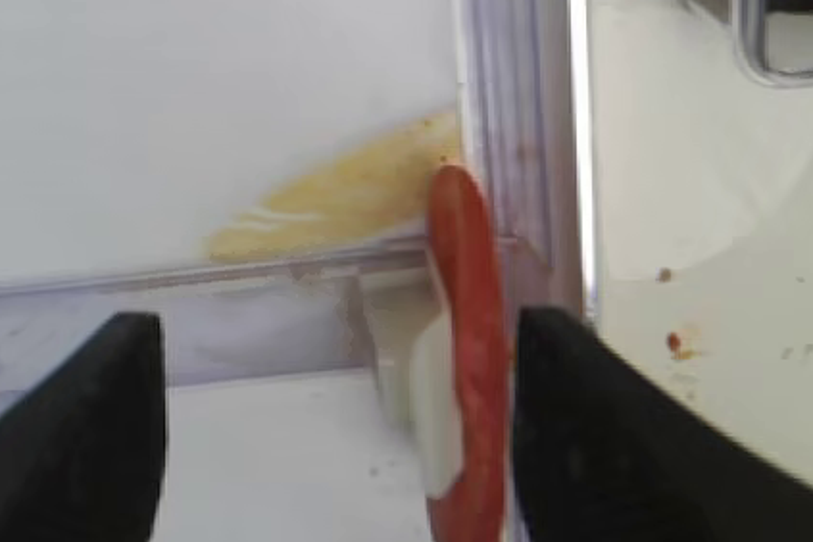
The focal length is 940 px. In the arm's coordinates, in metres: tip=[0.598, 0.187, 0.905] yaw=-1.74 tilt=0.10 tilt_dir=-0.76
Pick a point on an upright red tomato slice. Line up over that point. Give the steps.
Upright red tomato slice: pixel (468, 381)
Spot straight below the gripper: (306, 132)
Offset right in the image ≈ 0.033 m
Offset up in the image ≈ -0.045 m
Image right, in the arm's axes = (cos(yaw), sin(yaw)) = (cos(-1.74), sin(-1.74)) = (-0.168, -0.986)
Image up, in the arm's axes = (-sin(yaw), cos(yaw)) = (0.986, -0.168)
Move = offset right · image right + offset up · image up = 0.033 · (-0.168, -0.986) + (-0.045) · (0.986, -0.168) = (-0.050, -0.025) m
Goal = tip + move = (0.598, 0.187) + (-0.050, -0.025) = (0.548, 0.162) m
Length of the move = √((-0.050)² + (-0.025)²) = 0.056 m
Lined up to begin with (within 0.02 m)? 0.056 ≥ 0.02, so no
